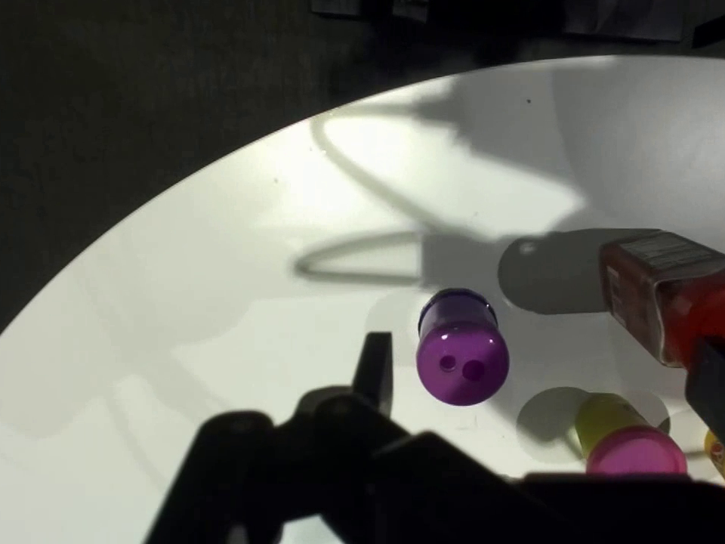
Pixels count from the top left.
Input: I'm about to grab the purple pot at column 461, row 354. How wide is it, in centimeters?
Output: From the image, the width of the purple pot at column 461, row 354 is estimated at 4.1 cm.
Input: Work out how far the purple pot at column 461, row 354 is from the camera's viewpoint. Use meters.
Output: From the viewpoint of this photo, the purple pot at column 461, row 354 is 0.250 m away.
